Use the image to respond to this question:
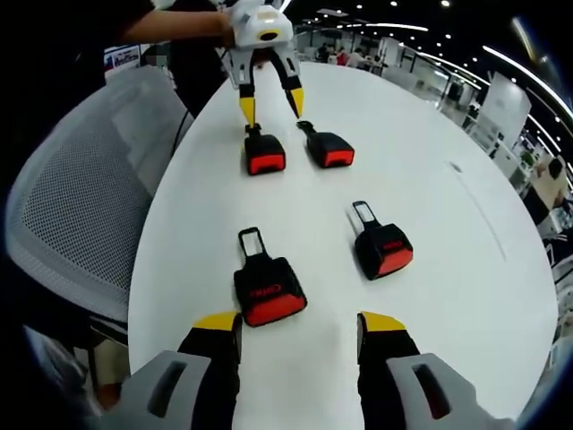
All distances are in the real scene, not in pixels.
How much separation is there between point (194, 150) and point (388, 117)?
506mm

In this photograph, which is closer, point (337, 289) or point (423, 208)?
point (337, 289)

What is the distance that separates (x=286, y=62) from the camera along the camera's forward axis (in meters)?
0.209

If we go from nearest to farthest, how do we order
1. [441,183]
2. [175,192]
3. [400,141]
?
1. [175,192]
2. [441,183]
3. [400,141]

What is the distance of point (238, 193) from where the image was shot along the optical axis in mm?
228

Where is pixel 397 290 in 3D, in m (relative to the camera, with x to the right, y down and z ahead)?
(0.108, 0.071, 0.167)

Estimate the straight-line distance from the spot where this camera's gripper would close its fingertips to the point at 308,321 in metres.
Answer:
0.035

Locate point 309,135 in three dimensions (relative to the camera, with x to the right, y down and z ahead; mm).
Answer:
(26, -137, 279)

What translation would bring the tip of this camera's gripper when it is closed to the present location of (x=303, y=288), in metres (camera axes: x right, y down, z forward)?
(0.005, -0.002, 0.041)

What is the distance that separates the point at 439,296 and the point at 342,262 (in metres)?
0.132

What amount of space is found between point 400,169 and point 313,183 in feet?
0.560

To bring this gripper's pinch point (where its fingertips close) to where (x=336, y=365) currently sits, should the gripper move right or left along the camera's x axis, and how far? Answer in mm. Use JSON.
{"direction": "right", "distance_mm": 33}

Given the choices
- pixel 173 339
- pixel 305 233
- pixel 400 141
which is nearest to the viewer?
pixel 173 339

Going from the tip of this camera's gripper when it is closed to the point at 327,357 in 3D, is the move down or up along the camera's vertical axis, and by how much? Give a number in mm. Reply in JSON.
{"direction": "down", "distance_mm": 53}

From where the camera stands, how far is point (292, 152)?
28.5cm

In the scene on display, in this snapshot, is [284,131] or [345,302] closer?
[345,302]

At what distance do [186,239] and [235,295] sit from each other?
85 millimetres

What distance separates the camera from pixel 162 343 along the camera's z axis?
0.119 m

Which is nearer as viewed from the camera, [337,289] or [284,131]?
[337,289]

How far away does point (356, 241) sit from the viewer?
0.185 metres

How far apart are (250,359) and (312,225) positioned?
150 mm

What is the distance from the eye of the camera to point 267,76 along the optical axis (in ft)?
2.144

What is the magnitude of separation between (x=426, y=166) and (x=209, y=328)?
429mm

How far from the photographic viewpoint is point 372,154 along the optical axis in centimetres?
30.3

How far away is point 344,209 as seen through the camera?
224 millimetres

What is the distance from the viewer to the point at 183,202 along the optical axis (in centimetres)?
21.6

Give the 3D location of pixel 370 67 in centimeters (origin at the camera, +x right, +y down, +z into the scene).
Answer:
(190.5, -382.1, 323.4)
